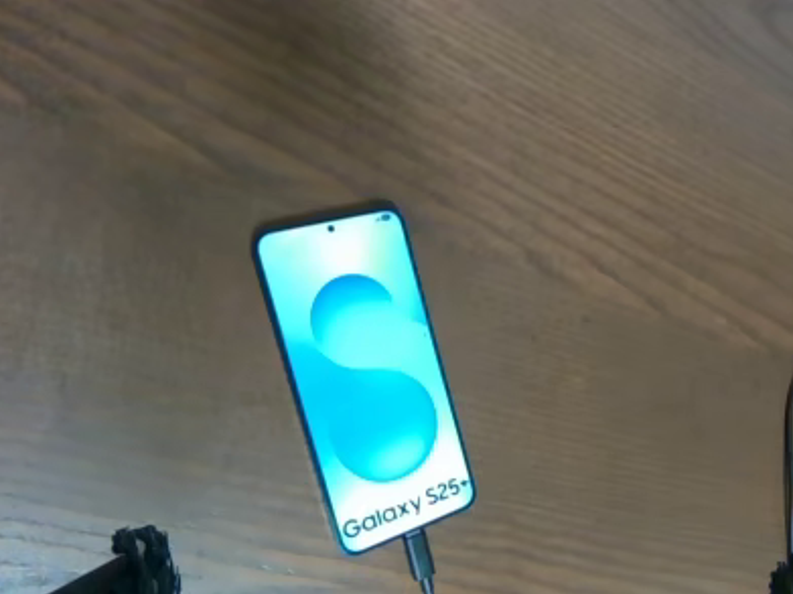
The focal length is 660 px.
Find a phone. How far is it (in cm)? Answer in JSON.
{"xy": [333, 254], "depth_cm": 30.8}
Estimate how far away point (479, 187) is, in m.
0.36
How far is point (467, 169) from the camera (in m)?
0.35
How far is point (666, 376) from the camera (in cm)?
41.6
